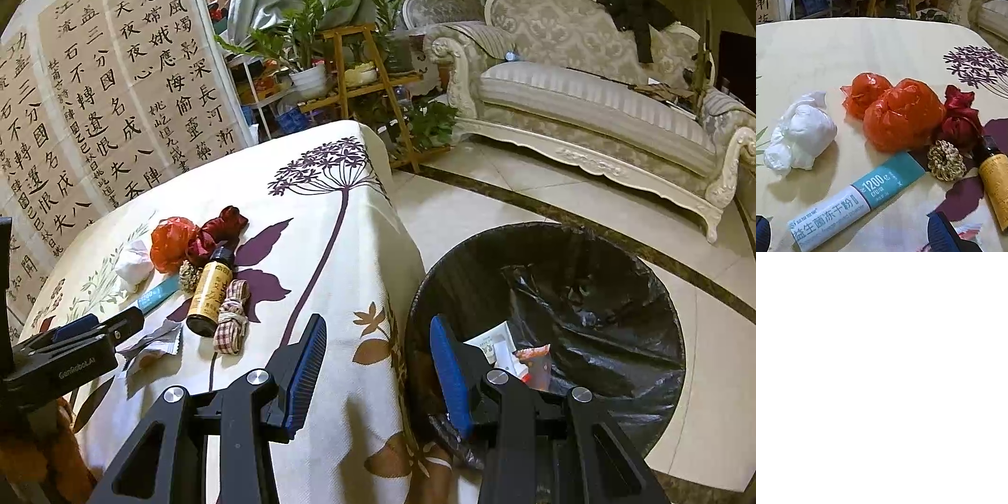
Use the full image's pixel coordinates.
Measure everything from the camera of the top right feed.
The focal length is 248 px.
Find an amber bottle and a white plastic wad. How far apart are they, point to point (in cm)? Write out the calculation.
Amber bottle: pixel (1005, 195), depth ≈ 12.9 cm
White plastic wad: pixel (803, 138), depth ≈ 14.7 cm
Offset across the image ≈ 12.8 cm
Depth offset = 14.7 − 12.9 = 1.8 cm
Distance = √(offset across the image² + depth offset²) = √(12.8² + 1.8²) = 12.9 cm
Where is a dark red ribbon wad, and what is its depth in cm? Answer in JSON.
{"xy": [960, 120], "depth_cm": 16.0}
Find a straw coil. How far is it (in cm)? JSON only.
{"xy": [946, 160], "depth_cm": 15.5}
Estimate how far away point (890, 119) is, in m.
0.151
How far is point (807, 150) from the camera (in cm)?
15.2
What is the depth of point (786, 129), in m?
0.150
